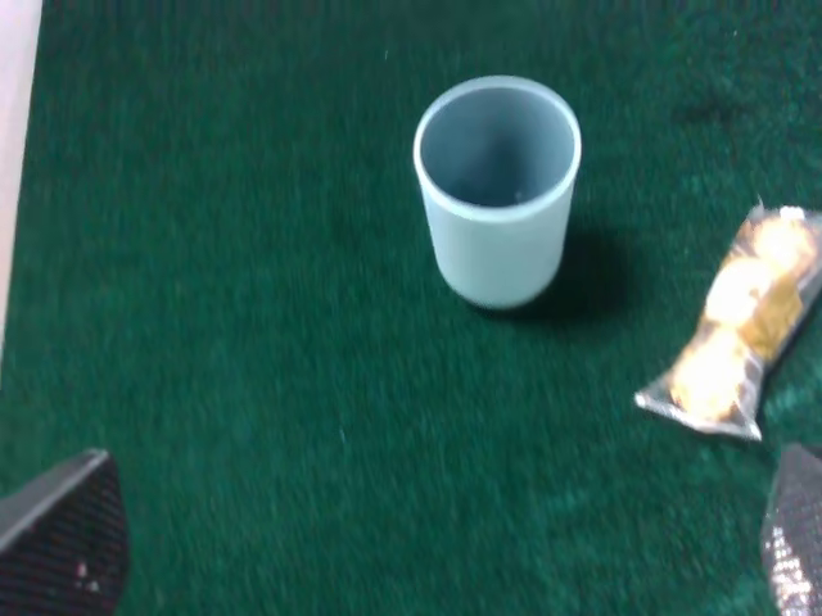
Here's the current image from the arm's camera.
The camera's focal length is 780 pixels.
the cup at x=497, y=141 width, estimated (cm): 6.4
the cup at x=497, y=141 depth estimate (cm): 38.1
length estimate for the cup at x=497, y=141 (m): 0.116
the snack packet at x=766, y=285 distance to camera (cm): 37.6
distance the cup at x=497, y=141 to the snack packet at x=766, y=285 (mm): 145
